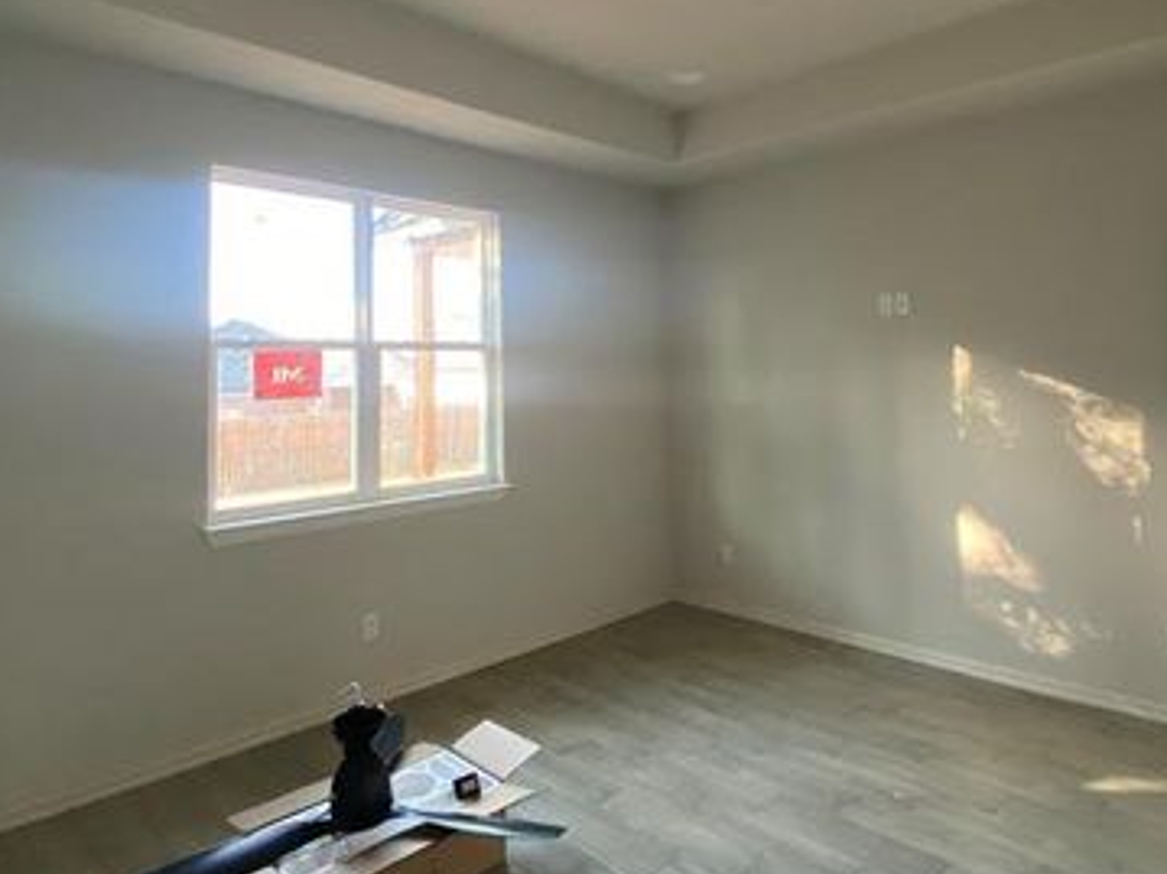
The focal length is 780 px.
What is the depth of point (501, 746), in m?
2.715
